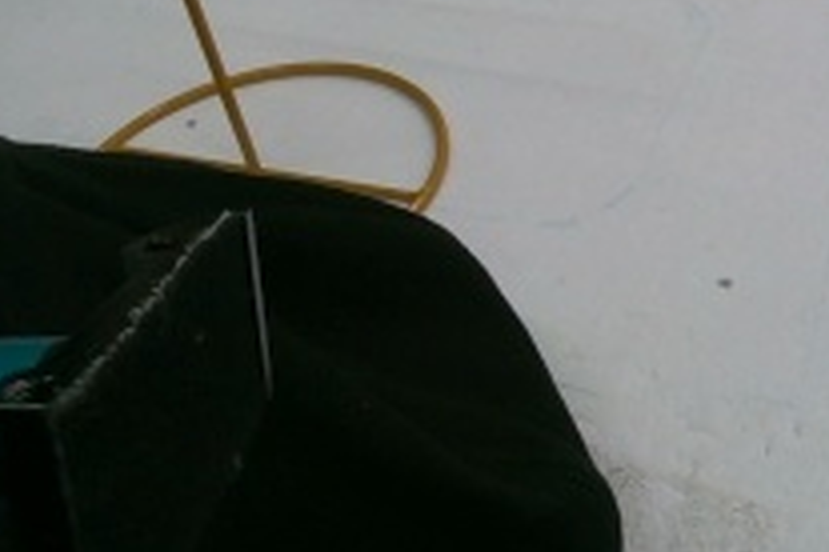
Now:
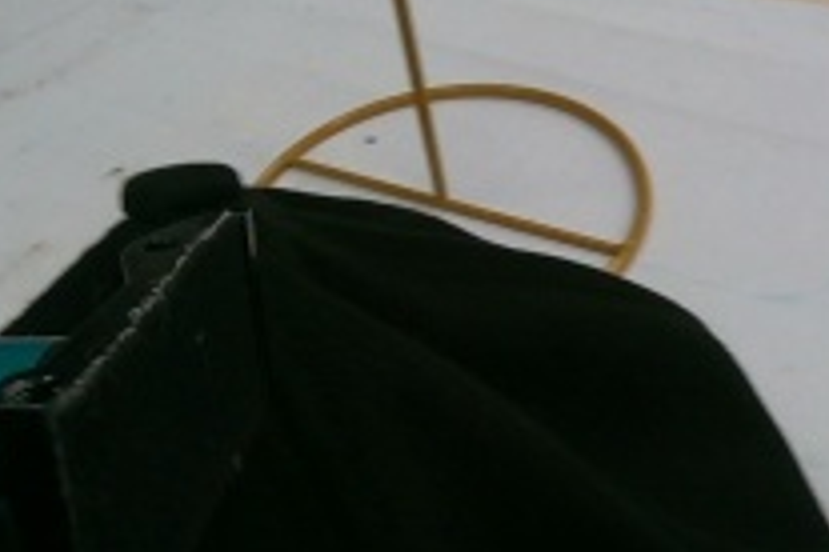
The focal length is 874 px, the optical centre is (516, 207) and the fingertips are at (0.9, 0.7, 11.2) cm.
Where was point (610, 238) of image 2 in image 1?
[408, 187]
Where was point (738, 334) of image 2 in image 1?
[518, 258]
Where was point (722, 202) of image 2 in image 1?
[513, 147]
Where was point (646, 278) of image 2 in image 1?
[439, 218]
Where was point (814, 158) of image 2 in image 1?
[599, 102]
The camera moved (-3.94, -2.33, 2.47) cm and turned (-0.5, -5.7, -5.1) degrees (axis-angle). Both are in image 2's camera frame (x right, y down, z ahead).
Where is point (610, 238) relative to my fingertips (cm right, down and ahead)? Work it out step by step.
Same point in image 1: (408, 187)
Lens distortion: small
Corrected for the turn = (408, 187) rotated by (0.5, 5.7, 5.1) degrees = (498, 174)
Parallax in x = 498 - 610 = -112 px
Pixels from centre = 498 - 516 = -18 px
Depth = (focal length * move right - pixels from centre * move ahead) / parallax = (874 * (-3.94) - (-18) * 2.47) / (-112) = (-3443.56 - (-44.46)) / (-112) = -3399.1 / (-112) = 30.3 cm
Right of the camera = (x - centre x) * depth / focal length = (610 - 516) * 30.3 / 874 = 3.3 cm
Down from the camera = (y - centre y) * depth / focal length = (238 - 207) * 30.3 / 874 = 1.1 cm
From the fingertips = (right, down, depth) - fingertips = (3.3, 1.1, 30.3) - (0.9, 0.7, 11.2) = (2.4, 0.4, 19.1) cm
If I closed now, would that point be between the fingertips? no
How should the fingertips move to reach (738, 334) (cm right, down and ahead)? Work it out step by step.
Same point in image 1: (518, 258)
Lens distortion: small
Corrected for the turn = (518, 258) rotated by (0.5, 5.7, 5.1) degrees = (601, 254)
Parallax in x = 601 - 738 = -137 px
Pixels from centre = 601 - 516 = 85 px
Depth = (focal length * move right - pixels from centre * move ahead) / parallax = (874 * (-3.94) - 85 * 2.47) / (-137) = (-3443.56 - 209.95) / (-137) = -3653.51 / (-137) = 26.7 cm
Right of the camera = (x - centre x) * depth / focal length = (738 - 516) * 26.7 / 874 = 6.8 cm
Down from the camera = (y - centre y) * depth / focal length = (334 - 207) * 26.7 / 874 = 3.9 cm
From the fingertips = (right, down, depth) - fingertips = (6.8, 3.9, 26.7) - (0.9, 0.7, 11.2) = (5.9, 3.2, 15.5) cm
If I closed now, would that point be between the fingertips? no
